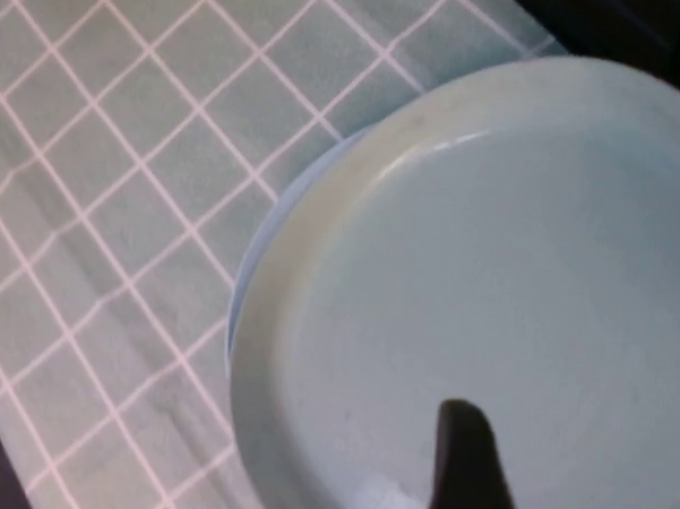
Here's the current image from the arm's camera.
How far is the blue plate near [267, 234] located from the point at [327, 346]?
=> 2.3 inches
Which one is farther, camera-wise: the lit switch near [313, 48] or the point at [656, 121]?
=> I don't see a lit switch.
